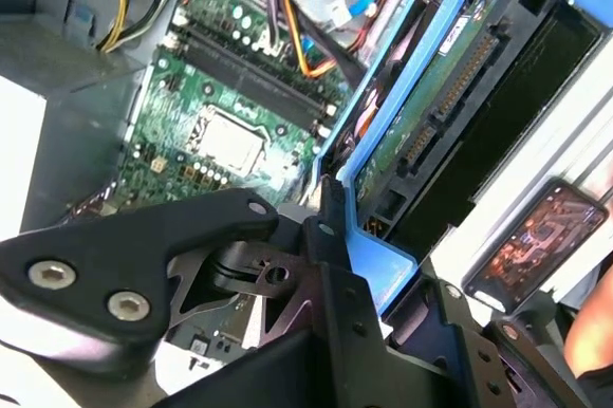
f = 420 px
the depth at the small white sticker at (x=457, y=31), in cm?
12.5 cm.
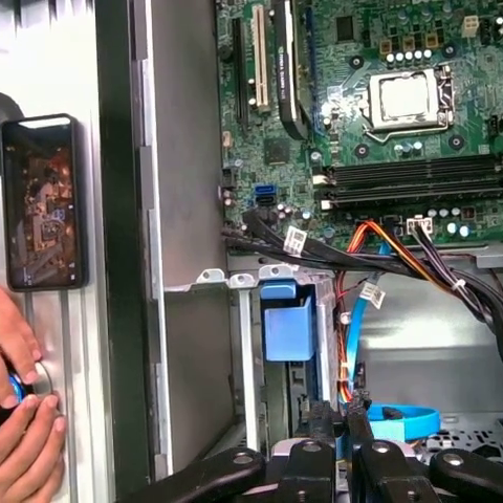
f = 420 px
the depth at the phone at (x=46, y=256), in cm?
38.8 cm.
